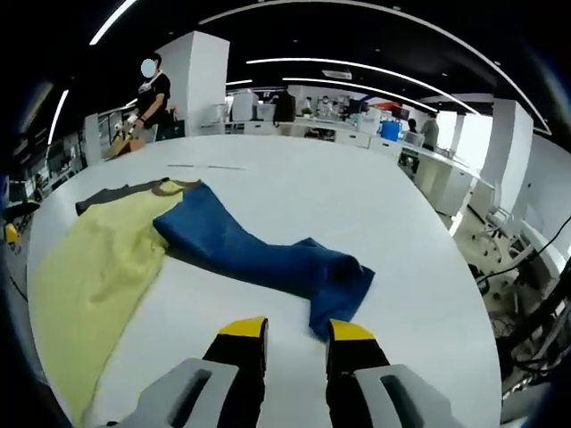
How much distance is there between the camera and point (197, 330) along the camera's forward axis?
0.363ft

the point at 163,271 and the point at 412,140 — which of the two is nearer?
the point at 163,271

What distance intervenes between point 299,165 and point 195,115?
9.253 ft

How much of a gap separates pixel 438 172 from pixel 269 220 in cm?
293.2

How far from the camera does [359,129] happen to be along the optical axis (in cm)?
191.8

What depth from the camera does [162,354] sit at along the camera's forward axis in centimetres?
9.0

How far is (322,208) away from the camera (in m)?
0.30

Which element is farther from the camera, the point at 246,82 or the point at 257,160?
the point at 246,82

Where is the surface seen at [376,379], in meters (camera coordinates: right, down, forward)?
(0.030, 0.053, 0.048)

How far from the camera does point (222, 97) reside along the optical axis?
2.55 metres

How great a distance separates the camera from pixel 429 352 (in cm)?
9.9

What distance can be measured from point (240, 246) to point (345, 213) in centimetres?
18.2

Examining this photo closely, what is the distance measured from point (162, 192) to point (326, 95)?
5.95 m

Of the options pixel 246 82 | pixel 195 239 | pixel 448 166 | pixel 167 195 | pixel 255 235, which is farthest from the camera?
pixel 246 82

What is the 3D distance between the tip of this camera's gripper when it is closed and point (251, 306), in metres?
0.04

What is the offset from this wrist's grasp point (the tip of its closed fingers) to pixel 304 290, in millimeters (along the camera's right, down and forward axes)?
(-2, -5, 26)

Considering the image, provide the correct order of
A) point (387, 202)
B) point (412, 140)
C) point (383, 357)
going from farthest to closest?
1. point (412, 140)
2. point (387, 202)
3. point (383, 357)

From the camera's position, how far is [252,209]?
0.936 feet

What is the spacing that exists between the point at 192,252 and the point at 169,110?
73.01 inches

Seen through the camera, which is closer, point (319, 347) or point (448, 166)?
point (319, 347)

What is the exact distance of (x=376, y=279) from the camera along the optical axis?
0.588 ft

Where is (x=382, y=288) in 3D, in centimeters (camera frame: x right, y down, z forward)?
(8.9, 5.8, 16.9)

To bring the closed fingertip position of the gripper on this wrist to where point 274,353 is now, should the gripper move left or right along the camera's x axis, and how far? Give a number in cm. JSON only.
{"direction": "left", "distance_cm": 2.4}

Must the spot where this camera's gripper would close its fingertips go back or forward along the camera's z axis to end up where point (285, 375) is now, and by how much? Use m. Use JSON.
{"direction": "back", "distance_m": 0.035}

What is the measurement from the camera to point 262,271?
6.27 inches

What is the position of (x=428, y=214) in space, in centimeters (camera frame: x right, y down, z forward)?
(28.7, -3.6, 32.7)

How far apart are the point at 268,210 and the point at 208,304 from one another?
7.20 inches
